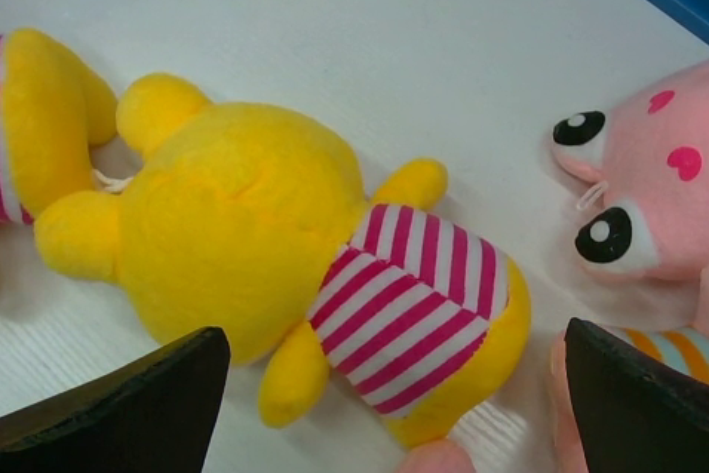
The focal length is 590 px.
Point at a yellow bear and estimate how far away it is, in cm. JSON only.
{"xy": [245, 230], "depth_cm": 22.1}
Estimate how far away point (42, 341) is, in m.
0.284
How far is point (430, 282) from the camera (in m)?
0.224
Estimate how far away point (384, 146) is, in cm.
32.0
